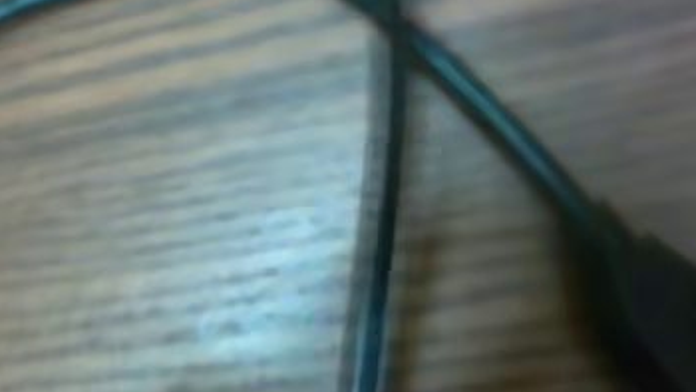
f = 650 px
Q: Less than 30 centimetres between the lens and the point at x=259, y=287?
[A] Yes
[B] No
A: A
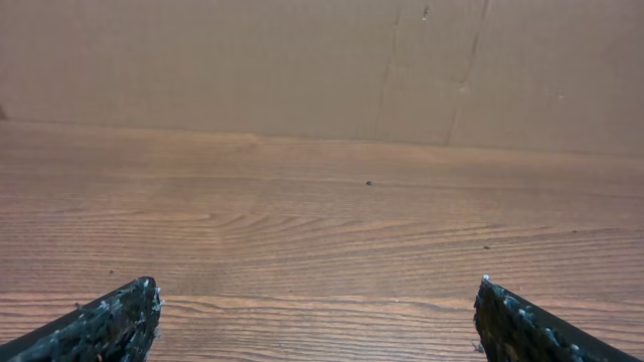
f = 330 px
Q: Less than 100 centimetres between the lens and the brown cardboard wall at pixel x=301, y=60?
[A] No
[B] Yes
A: B
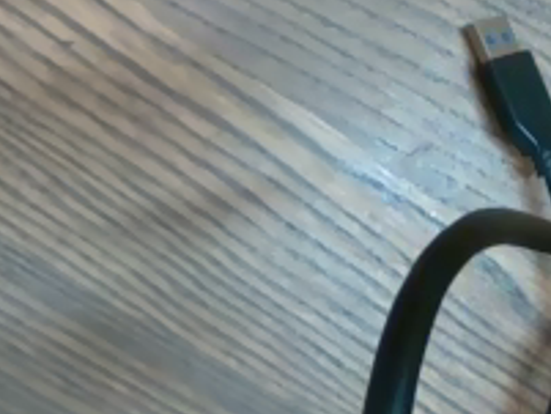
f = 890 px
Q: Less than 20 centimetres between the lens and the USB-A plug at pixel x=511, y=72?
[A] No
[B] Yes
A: A
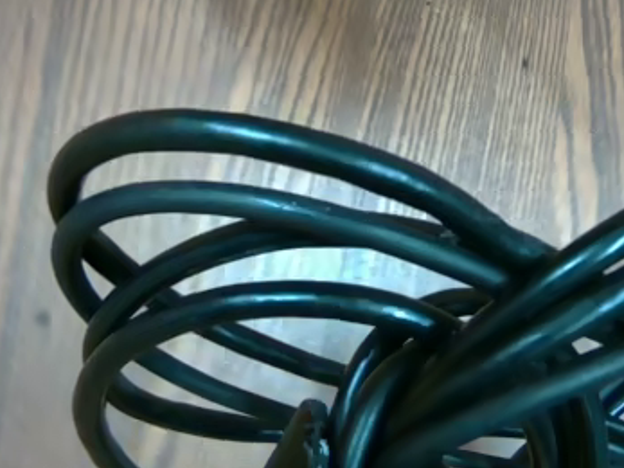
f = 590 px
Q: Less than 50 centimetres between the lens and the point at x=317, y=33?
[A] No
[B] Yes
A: B
